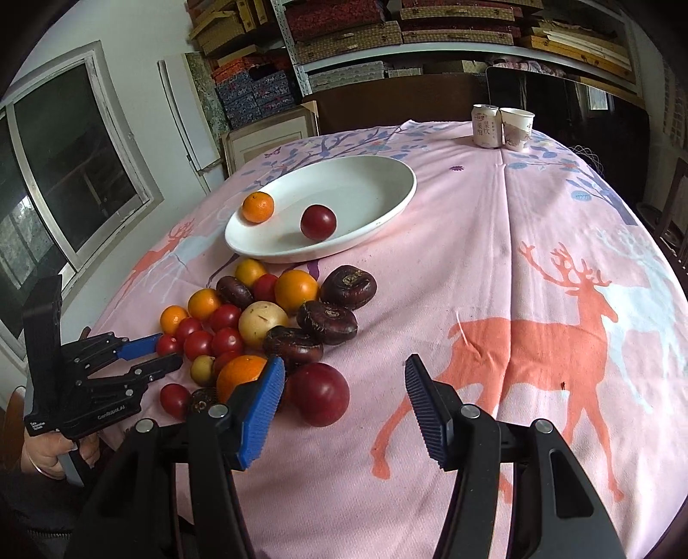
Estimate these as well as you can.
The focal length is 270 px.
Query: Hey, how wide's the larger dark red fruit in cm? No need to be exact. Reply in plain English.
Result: roughly 4 cm
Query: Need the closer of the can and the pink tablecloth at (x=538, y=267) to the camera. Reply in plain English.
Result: The pink tablecloth is the nearer one.
